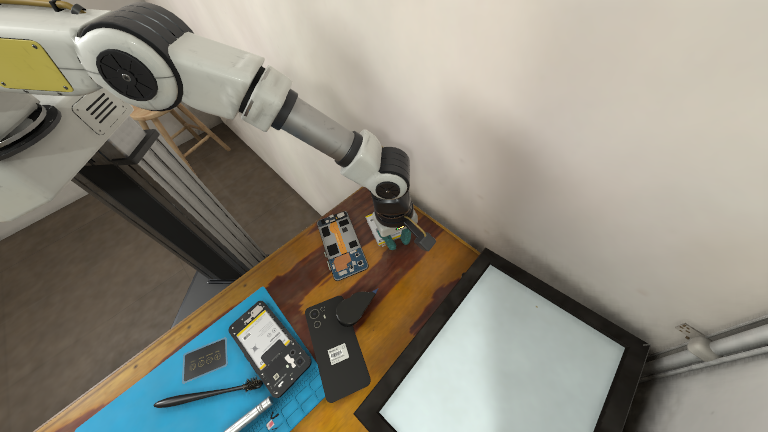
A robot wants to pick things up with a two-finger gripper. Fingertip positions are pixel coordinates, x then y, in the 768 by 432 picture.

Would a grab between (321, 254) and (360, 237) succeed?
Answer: Yes

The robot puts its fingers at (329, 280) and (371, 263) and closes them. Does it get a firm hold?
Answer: No

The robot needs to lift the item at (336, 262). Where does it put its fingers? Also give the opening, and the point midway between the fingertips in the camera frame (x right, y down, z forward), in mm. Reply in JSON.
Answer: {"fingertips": [[320, 250], [359, 235]], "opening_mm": 90, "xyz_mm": [-94, 59, 635]}

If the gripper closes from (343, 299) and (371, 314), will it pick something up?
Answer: Yes

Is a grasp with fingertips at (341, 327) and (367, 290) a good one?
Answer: Yes

